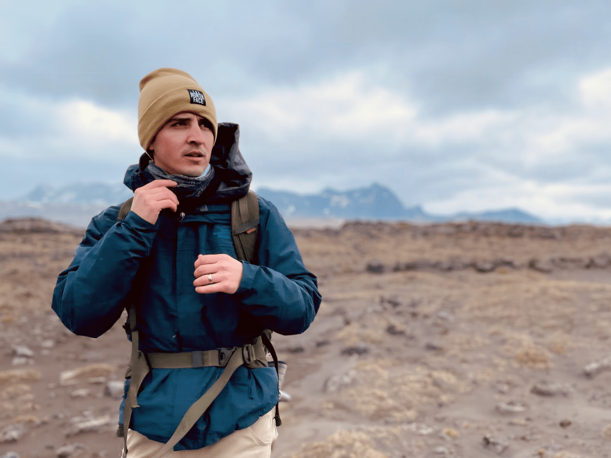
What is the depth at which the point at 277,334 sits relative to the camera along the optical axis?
10.2m

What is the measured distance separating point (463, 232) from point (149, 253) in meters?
26.6

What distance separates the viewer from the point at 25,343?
9078 millimetres

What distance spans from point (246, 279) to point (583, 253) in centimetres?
2375

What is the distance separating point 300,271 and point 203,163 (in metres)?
0.69

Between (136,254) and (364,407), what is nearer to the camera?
(136,254)

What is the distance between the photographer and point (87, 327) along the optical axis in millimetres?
1614

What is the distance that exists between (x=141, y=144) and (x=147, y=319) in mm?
837

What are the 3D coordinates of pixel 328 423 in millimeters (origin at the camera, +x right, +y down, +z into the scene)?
(329, 2790, 5562)

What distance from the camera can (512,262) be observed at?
699 inches

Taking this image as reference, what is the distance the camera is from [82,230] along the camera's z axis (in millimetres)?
27781

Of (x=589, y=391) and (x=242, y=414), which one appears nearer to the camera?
(x=242, y=414)

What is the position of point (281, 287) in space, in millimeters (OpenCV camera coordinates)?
(-97, 240, 1604)

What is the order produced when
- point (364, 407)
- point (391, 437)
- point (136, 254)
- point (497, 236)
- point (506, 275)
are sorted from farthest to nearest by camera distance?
1. point (497, 236)
2. point (506, 275)
3. point (364, 407)
4. point (391, 437)
5. point (136, 254)

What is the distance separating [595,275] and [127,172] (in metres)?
19.2

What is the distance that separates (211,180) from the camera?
184 centimetres

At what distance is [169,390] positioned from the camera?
5.50 feet

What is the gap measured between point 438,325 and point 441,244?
15.2m

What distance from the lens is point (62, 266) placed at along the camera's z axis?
16.4 meters

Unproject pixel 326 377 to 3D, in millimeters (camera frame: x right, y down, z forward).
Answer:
(390, 2821, 7359)

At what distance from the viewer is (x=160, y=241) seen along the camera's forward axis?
1.77 m

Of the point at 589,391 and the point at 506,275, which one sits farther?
the point at 506,275

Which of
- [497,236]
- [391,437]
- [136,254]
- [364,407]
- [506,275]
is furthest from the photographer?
[497,236]
